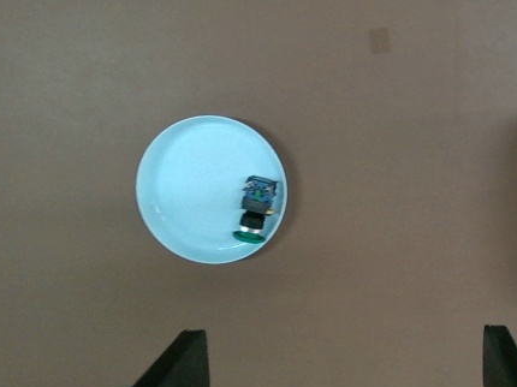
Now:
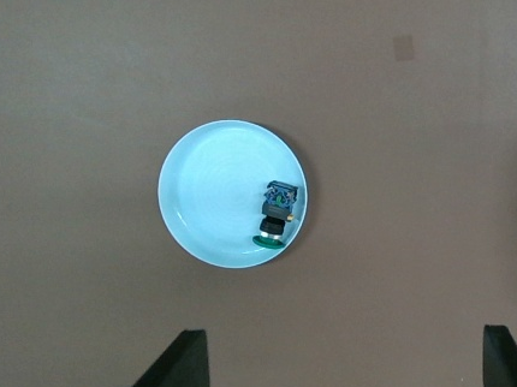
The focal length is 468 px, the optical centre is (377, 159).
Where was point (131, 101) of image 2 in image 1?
[107, 99]
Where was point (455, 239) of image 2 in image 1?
[435, 230]
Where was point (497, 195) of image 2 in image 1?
[475, 184]
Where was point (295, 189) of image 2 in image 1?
[274, 183]
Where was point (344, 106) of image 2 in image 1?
[321, 99]
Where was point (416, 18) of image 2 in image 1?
[391, 11]
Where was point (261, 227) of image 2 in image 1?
[241, 222]
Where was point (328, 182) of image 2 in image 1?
[308, 175]
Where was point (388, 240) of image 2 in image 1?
[369, 233]
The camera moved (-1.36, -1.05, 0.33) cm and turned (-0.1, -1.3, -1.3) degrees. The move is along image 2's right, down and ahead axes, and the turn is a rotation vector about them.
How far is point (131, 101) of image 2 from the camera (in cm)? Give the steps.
In image 1: (107, 99)
Lens distortion: small
With the camera's turn undone = (107, 99) rotated by (0.1, 1.3, 1.3) degrees = (122, 93)
Parallax in x = 122 - 131 = -9 px, too small to triangulate
Estimated depth ≈ 57.9 cm
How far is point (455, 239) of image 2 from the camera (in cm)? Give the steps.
In image 1: (435, 230)
Lens distortion: small
With the camera's turn undone = (435, 230) rotated by (0.1, 1.3, 1.3) degrees = (444, 231)
Parallax in x = 444 - 455 = -11 px
Pixels from centre = 444 - 377 = 67 px
Depth = (focal length · move right - pixels from centre · move ahead) / parallax = (468 · (-1.36) - 67 · 0.33) / (-11) = (-636.48 - 22.11) / (-11) = -658.59 / (-11) = 59.9 cm
